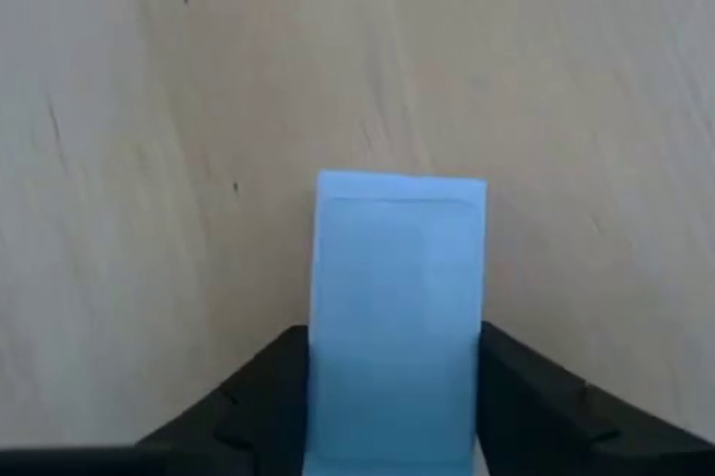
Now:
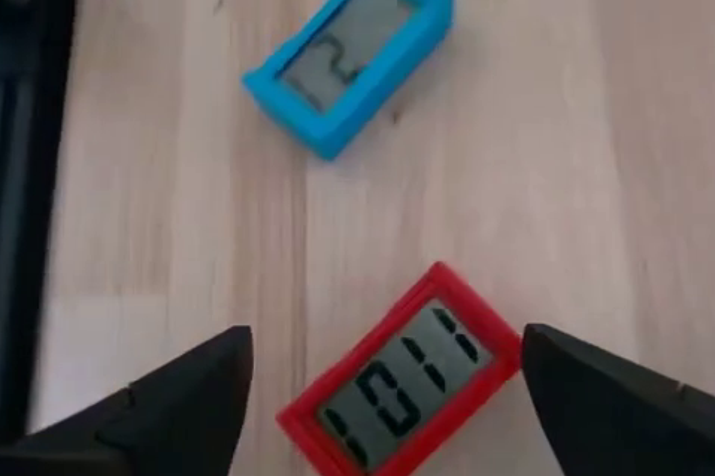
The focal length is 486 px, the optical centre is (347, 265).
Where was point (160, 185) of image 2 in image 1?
out of view
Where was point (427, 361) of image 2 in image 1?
out of view
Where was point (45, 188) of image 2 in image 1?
out of view
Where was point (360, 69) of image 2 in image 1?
out of view
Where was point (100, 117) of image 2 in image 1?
out of view
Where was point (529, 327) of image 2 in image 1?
on the gripper
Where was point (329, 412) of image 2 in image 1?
out of view
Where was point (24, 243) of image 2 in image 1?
out of view
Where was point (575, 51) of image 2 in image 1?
out of view
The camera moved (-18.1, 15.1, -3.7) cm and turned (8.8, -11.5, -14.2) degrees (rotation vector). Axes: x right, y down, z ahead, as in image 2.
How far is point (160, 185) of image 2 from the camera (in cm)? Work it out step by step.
In image 1: out of view, so can't triangulate
Depth ≈ 16.8 cm
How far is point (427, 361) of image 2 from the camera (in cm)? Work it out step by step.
In image 1: out of view, so can't triangulate
Depth ≈ 12.8 cm
